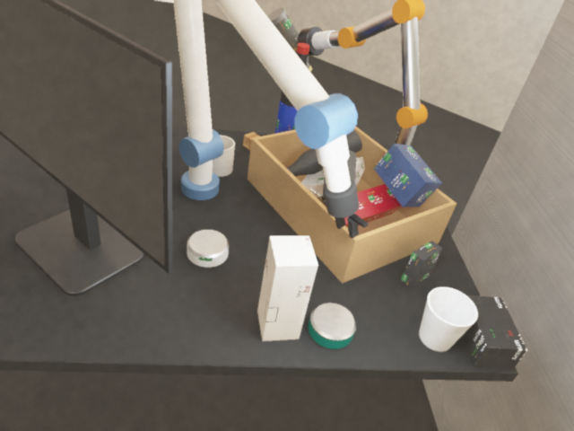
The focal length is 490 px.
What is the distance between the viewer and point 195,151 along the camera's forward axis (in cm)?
106.9

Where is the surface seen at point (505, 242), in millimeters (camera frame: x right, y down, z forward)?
(651, 82, 1450)

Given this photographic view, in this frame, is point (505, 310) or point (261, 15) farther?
point (505, 310)

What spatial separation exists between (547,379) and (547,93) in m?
0.746

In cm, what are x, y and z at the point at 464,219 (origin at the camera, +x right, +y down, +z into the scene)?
(61.9, 1.4, 170.1)

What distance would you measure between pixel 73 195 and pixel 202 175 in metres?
0.306

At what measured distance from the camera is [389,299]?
99.8cm

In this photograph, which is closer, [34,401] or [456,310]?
[456,310]

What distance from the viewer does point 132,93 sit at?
0.624 meters

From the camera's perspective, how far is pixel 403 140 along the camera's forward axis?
1308mm

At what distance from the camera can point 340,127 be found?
0.745 m

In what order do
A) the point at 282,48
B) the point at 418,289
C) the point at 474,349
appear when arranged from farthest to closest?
the point at 418,289, the point at 474,349, the point at 282,48

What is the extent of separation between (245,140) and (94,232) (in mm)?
540

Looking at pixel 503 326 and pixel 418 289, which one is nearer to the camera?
pixel 503 326

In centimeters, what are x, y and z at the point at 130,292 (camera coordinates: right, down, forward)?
(-29.4, 14.4, 91.6)

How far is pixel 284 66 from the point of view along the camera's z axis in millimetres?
772

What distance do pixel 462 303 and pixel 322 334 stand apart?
0.899 ft

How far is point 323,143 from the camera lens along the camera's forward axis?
0.743m

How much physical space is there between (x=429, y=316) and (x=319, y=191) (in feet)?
1.294

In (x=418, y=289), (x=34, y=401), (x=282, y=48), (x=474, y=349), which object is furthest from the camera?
(x=34, y=401)

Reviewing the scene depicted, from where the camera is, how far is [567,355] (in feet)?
3.838

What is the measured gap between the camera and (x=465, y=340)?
3.066 feet

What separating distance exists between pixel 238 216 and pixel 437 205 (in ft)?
1.516
